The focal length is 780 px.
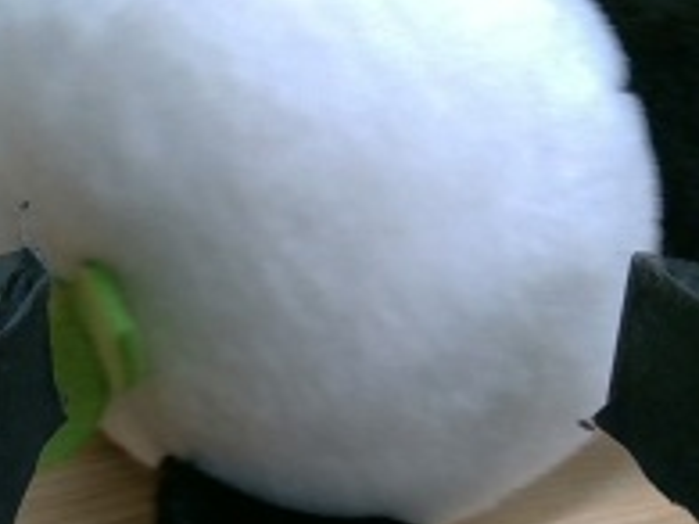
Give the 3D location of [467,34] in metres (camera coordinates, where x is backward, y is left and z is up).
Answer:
(-0.122, -0.017, 0.034)

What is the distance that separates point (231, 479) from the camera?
13.2 cm

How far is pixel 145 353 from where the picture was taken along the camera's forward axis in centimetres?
11.9

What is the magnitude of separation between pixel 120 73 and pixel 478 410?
3.03 inches

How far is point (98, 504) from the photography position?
0.159 metres

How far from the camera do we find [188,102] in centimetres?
11.2

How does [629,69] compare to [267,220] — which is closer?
[267,220]

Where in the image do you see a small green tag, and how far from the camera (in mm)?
[91, 360], 113 mm

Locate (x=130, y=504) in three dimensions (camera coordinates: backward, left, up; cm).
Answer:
(-16.2, 4.7, -5.2)

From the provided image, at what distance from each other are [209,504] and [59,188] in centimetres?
5.9

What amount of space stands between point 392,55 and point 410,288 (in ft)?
0.114

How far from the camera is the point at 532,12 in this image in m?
0.127

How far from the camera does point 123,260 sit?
0.120 metres

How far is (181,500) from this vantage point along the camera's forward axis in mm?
132

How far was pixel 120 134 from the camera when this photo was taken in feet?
0.376

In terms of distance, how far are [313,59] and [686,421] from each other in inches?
2.68
